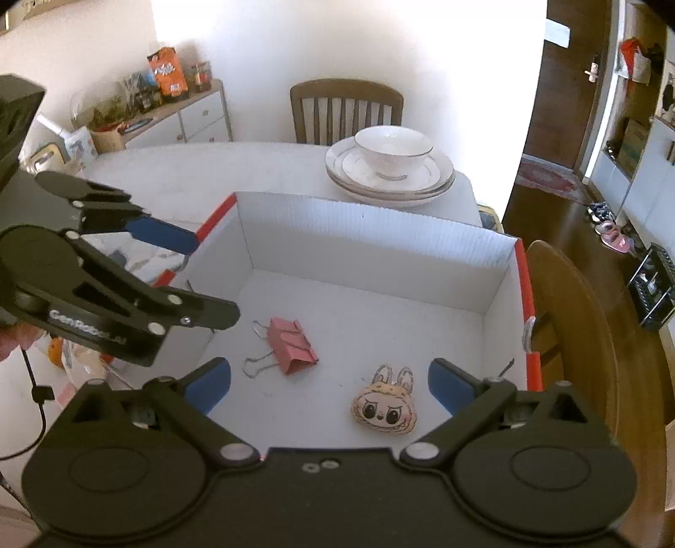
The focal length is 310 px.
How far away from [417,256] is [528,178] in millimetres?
2448

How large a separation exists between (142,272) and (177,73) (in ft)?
3.560

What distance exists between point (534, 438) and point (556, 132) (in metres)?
3.103

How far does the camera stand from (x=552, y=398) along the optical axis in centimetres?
6.8

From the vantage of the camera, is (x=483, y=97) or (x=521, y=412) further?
(x=483, y=97)

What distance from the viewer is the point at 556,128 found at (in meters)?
1.972

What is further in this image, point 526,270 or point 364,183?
point 364,183

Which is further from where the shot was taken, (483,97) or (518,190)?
(518,190)

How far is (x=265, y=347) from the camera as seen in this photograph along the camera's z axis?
305mm

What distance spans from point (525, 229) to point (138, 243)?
1.949 meters

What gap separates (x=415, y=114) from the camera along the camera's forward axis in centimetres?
105.9

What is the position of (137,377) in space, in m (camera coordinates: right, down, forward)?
(-0.149, 0.068, 0.201)

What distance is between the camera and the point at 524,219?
5.602 feet

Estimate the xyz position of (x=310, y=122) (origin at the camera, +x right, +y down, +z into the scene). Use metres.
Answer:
(-0.085, -0.692, 1.174)

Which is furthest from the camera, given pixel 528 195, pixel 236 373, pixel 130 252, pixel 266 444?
pixel 528 195

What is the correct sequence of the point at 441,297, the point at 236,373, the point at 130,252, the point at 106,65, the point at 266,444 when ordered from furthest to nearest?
the point at 106,65 > the point at 130,252 > the point at 441,297 > the point at 236,373 > the point at 266,444

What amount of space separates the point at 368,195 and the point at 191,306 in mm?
325

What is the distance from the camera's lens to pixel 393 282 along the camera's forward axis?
12.79 inches

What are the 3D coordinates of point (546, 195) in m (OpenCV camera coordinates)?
(1.642, -0.712, 1.907)

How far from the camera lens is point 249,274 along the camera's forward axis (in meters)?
0.371

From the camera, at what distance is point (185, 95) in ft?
3.391

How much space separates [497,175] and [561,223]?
1.039 metres

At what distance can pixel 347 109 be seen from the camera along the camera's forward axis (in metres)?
1.091
